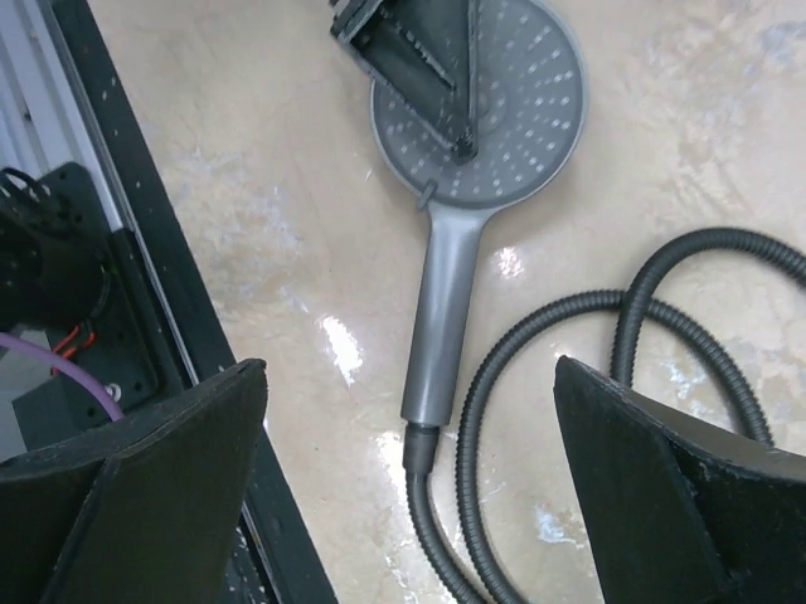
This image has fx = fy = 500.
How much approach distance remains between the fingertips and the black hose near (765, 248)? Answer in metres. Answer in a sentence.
Only counting the approach direction, the black hose near (765, 248) is forward of the fingertip plane by 0.13m.
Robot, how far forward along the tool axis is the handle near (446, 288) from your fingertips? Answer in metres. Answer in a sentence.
Projected onto the approach axis, the distance from the fingertips to the handle near (446, 288) comes to 0.12m.
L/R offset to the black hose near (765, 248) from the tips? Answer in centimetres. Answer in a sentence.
Relative to the jaws, the side-to-side position of the black hose near (765, 248) is 21cm right.
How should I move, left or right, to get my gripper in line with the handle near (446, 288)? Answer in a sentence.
For alignment with the handle near (446, 288), the direction of travel is right.
